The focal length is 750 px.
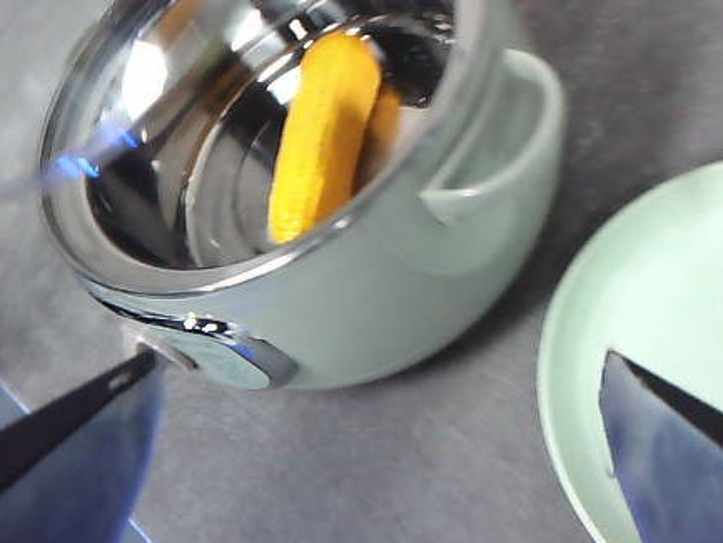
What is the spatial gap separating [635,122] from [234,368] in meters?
0.242

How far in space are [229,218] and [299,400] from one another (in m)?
0.115

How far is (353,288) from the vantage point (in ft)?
0.993

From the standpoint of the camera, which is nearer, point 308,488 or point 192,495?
point 308,488

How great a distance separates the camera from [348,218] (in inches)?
10.91

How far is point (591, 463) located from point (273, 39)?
11.69 inches

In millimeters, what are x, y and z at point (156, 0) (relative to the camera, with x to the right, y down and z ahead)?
(-114, -150, 414)

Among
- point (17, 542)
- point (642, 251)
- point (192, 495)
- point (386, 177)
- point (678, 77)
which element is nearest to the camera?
point (17, 542)

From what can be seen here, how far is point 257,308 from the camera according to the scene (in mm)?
302

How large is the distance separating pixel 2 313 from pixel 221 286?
34.7cm

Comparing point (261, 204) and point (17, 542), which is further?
point (261, 204)

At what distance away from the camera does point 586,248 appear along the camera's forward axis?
0.348 metres

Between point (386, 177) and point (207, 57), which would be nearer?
point (386, 177)

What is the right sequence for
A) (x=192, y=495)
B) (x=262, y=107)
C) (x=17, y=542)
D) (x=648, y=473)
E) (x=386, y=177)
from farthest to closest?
(x=262, y=107) → (x=192, y=495) → (x=386, y=177) → (x=648, y=473) → (x=17, y=542)

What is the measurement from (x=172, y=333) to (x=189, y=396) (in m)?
0.137

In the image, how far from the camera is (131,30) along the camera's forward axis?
1.344 feet

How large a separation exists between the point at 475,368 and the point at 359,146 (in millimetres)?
130

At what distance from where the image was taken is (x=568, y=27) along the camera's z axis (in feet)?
1.449

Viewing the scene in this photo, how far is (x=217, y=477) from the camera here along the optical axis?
1.383 feet

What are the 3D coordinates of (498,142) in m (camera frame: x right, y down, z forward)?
(0.055, -0.052, 0.298)

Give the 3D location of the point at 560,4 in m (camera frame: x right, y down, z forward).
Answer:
(0.122, -0.165, 0.452)

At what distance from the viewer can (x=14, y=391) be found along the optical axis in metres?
0.524

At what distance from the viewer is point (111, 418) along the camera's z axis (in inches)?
4.36
